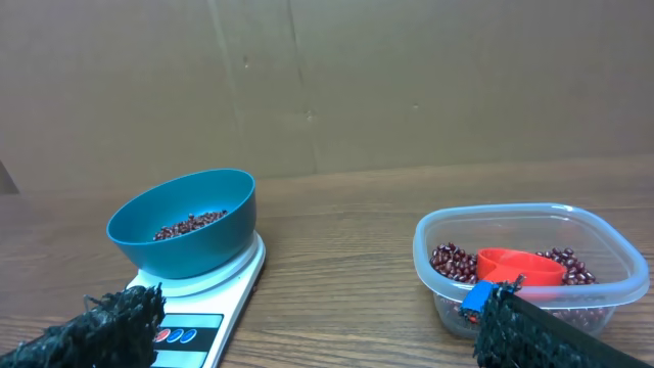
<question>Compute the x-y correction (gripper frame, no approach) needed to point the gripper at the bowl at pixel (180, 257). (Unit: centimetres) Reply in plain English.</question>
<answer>The in-plane displacement from the gripper axis to the bowl at pixel (180, 257) amounts to 14.4 centimetres to the left and 13.2 centimetres down.</answer>
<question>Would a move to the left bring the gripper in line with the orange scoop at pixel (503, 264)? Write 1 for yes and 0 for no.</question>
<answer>0</answer>
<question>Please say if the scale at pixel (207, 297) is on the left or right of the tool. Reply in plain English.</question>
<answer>With the gripper as reference, the scale at pixel (207, 297) sits to the left.</answer>
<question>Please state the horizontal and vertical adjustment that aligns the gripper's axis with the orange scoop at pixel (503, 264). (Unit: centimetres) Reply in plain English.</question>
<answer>In gripper coordinates, pointing the fingers straight at the orange scoop at pixel (503, 264) calls for a shift of 14.8 centimetres to the right and 10.5 centimetres down.</answer>
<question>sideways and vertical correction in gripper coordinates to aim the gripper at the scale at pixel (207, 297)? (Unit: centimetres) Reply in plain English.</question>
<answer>The in-plane displacement from the gripper axis to the scale at pixel (207, 297) amounts to 12.3 centimetres to the left and 18.2 centimetres down.</answer>
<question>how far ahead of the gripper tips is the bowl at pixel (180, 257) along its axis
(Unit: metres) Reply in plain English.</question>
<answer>The approach-axis offset between the TCP and the bowl at pixel (180, 257) is 0.195 metres.</answer>
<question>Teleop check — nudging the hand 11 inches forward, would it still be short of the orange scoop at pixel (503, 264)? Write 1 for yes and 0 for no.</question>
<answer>0</answer>
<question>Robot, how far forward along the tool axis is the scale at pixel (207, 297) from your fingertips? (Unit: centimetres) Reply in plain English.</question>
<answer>Moving straight along its axis, the tool tip reaches the level of the scale at pixel (207, 297) after 19.1 centimetres.</answer>
